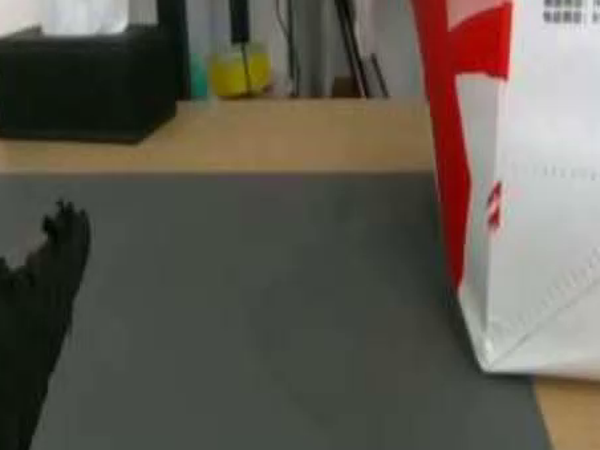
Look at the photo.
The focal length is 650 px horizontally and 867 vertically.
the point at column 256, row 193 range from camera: 64.3 cm
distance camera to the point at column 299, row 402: 39.0 cm
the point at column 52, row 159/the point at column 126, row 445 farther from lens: The point at column 52, row 159
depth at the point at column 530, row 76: 34.5 cm
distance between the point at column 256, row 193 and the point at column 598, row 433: 37.0 cm
